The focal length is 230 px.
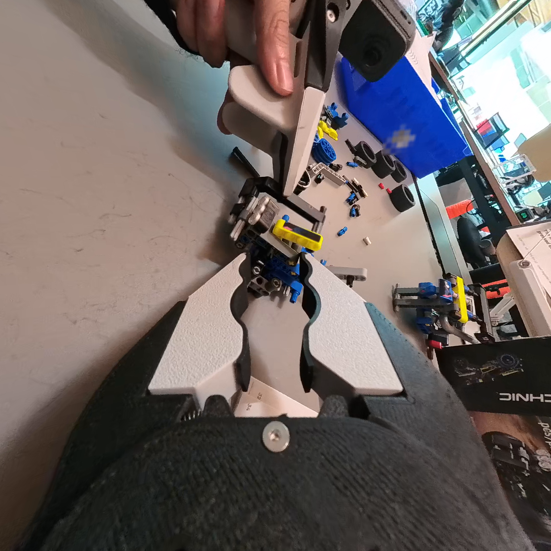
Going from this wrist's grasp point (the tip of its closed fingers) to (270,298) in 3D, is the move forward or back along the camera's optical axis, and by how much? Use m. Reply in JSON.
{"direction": "forward", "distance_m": 0.023}

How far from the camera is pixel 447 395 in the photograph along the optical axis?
61mm

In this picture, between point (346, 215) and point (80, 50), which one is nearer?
point (80, 50)

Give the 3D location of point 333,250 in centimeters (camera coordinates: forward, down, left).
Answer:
(24.6, -2.7, -6.2)

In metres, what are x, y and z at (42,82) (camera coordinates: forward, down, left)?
(0.132, -0.110, 0.133)

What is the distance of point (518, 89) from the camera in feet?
13.055

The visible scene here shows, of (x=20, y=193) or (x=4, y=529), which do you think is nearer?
(x=4, y=529)

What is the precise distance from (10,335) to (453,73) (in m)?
4.520

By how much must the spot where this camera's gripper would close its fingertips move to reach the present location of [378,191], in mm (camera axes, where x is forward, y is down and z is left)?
(228, -124, -170)

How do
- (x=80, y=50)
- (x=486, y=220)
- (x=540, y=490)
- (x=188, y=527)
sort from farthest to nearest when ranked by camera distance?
1. (x=486, y=220)
2. (x=540, y=490)
3. (x=80, y=50)
4. (x=188, y=527)

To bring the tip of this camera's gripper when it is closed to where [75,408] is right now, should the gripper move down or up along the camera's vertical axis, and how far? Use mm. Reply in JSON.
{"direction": "down", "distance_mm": 70}

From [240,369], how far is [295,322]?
0.113 m

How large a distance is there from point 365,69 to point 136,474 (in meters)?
0.297

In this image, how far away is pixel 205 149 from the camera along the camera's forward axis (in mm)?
188

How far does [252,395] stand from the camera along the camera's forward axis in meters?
0.142

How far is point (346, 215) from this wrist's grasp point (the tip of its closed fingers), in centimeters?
17.5

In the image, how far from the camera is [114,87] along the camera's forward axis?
15.8 cm

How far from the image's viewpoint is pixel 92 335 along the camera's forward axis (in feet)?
0.352

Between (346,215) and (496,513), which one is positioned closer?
(496,513)

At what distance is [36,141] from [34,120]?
1.4 centimetres

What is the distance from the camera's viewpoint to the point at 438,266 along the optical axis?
1.411 ft

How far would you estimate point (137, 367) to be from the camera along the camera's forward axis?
6.8 cm

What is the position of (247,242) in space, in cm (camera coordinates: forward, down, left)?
(15.1, -2.2, 1.8)

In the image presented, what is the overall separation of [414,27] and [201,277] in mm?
255

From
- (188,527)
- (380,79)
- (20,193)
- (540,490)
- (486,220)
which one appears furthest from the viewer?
(486,220)

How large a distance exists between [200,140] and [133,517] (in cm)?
21.5

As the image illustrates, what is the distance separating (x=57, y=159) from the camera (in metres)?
0.123
